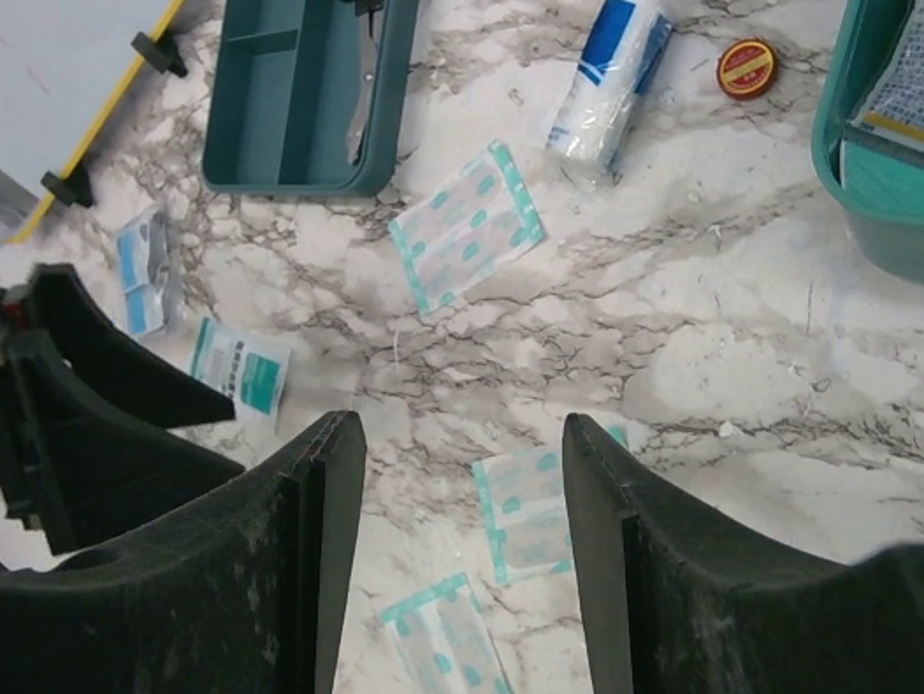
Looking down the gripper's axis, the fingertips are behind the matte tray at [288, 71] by 37 cm.
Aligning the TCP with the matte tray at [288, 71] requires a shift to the left.
